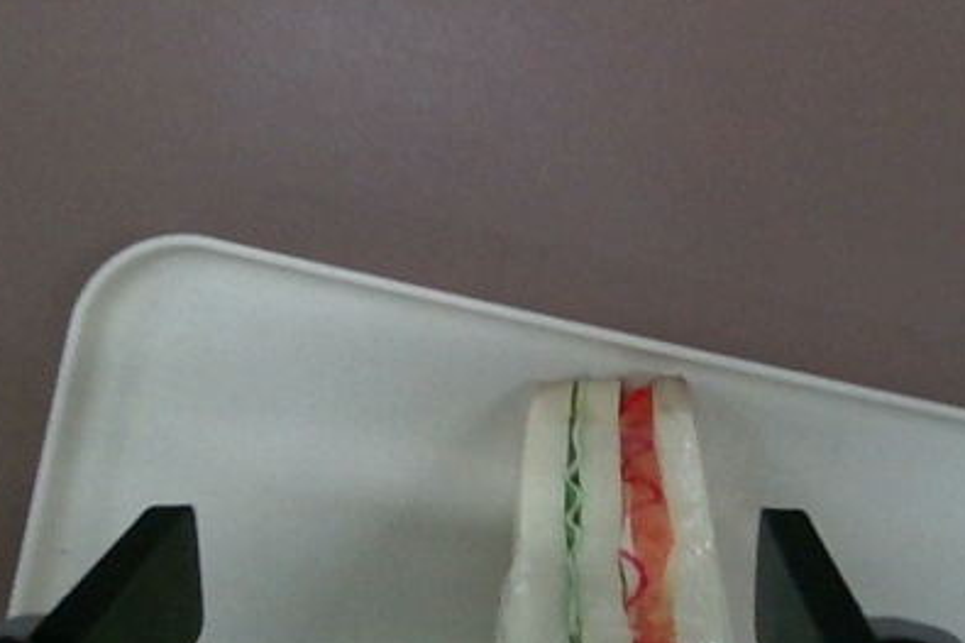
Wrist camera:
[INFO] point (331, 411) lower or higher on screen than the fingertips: higher
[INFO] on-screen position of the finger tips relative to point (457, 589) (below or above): above
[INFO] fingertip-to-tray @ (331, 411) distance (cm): 13.3
